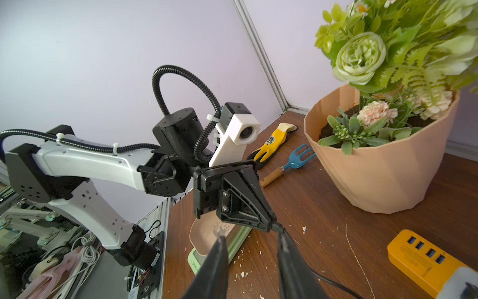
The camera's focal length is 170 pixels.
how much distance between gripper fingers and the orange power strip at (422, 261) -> Roughly 285 mm
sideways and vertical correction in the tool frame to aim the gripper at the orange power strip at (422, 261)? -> Right by 236 mm; down by 138 mm
